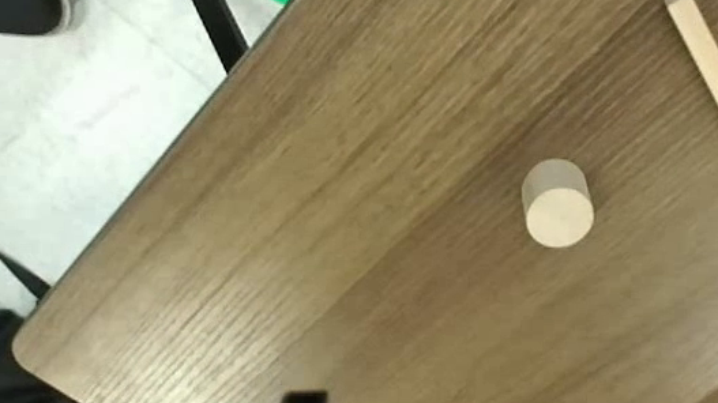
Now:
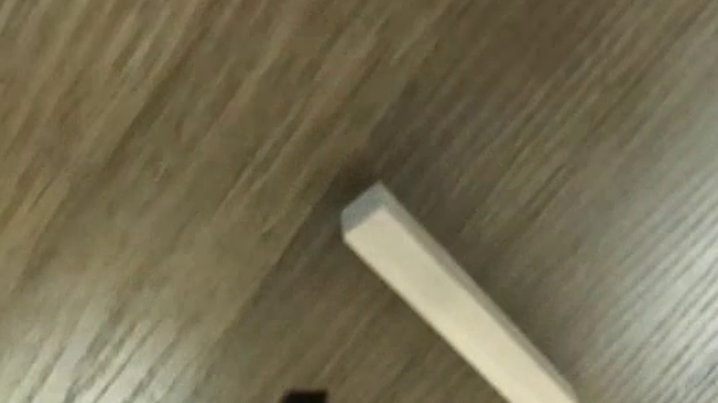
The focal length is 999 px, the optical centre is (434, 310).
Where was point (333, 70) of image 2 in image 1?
out of view
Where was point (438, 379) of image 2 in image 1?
[685, 106]
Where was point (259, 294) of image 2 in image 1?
[612, 39]
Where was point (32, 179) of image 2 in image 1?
out of view
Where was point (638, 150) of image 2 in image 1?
out of view
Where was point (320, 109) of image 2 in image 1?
out of view
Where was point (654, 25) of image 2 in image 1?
out of view
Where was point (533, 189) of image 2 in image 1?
out of view
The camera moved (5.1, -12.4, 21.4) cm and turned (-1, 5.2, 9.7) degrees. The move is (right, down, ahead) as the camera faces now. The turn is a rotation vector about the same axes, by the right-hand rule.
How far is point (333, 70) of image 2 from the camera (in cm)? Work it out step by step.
In image 1: out of view, so can't triangulate
Estimated depth ≈ 17.8 cm
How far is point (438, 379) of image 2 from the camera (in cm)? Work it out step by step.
In image 1: (685, 106)
Lens distortion: small
With the camera's turn undone = (685, 106) rotated by (1, -5.2, -9.7) degrees = (553, 60)
Disparity in y = 60 - 379 = -319 px
Pixels from centre = 60 - 310 = -250 px
Depth = (focal length · move down - pixels from centre · move ahead) / disparity = (999 · (-12.4) - (-250) · 21.4) / (-319) = (-12387.6 - (-5350)) / (-319) = -7037.6 / (-319) = 22.1 cm
